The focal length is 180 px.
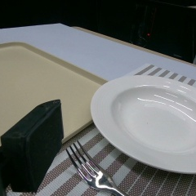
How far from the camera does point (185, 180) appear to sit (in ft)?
0.63

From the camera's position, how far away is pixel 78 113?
0.937 ft

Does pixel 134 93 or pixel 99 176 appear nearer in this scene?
pixel 99 176

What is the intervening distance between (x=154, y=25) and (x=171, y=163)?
198.8 centimetres

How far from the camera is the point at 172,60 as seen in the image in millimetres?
515

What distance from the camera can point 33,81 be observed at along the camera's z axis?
36.2 centimetres

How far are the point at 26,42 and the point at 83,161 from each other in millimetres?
475

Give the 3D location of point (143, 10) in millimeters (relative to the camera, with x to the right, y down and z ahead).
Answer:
(500, -967, 1900)

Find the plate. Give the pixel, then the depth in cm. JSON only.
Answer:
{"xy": [158, 118], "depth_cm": 27.2}

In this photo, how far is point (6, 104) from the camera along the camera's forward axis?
0.971 ft

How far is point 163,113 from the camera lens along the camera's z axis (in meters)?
0.28

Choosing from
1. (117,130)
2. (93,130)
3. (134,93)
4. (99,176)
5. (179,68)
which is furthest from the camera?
(179,68)

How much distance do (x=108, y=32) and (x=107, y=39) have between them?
40.33 inches

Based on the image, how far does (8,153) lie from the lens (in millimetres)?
65

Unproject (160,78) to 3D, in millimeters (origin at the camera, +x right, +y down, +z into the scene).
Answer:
(122, -37, 333)

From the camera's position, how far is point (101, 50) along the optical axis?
54.6 centimetres

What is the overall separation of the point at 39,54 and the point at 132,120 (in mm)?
322
